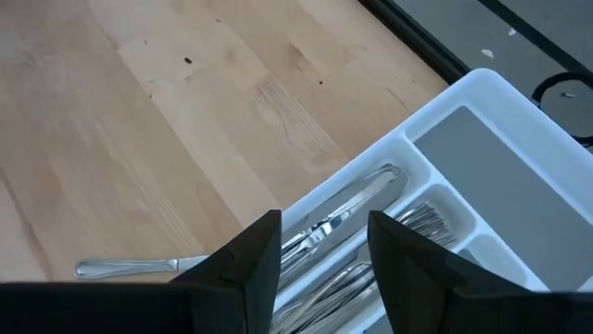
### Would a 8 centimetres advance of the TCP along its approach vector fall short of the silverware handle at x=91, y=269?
yes

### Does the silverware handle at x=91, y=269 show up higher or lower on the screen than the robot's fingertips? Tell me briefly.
The silverware handle at x=91, y=269 is lower in the 2D image.

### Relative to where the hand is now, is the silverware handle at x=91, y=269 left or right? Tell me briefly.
Horizontally, the silverware handle at x=91, y=269 is offset from the gripper to the left.

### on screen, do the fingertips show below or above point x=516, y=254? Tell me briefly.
In the image, the fingertips are above point x=516, y=254.

